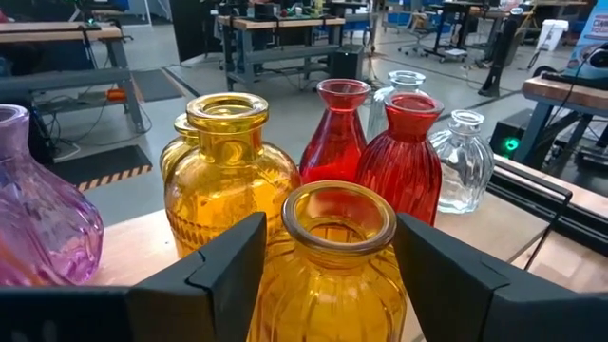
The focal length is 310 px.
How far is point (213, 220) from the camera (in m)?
0.135
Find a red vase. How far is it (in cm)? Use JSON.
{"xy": [336, 145], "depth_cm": 24.9}
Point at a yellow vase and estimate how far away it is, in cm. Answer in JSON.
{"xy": [235, 179], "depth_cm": 13.8}
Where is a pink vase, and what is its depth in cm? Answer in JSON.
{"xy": [51, 227], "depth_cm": 16.6}
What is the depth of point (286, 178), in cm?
14.9
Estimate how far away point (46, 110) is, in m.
2.444
